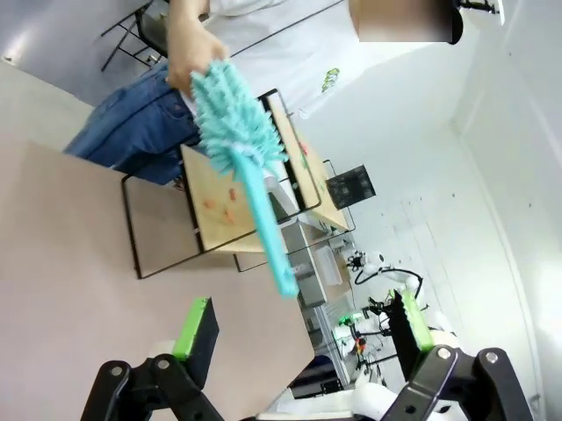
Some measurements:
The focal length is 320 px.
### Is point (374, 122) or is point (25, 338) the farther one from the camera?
point (374, 122)

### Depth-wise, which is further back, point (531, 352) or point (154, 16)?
point (531, 352)

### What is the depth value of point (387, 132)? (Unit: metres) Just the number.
3.22

